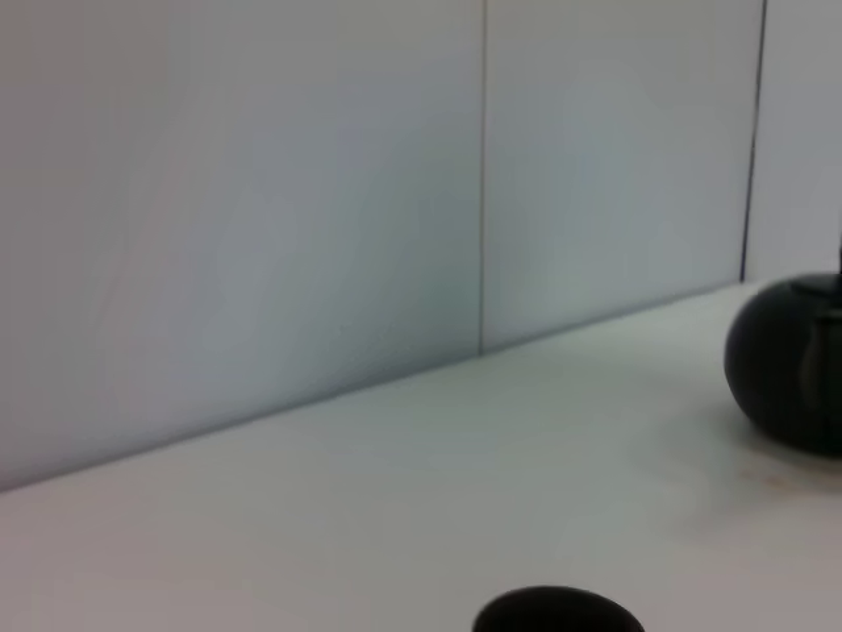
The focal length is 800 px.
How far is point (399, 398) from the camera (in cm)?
54.9
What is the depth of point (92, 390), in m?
0.456
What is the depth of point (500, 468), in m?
0.430
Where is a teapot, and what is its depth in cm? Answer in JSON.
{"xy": [796, 382], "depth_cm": 40.9}
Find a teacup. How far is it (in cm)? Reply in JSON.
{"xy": [559, 612], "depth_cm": 24.9}
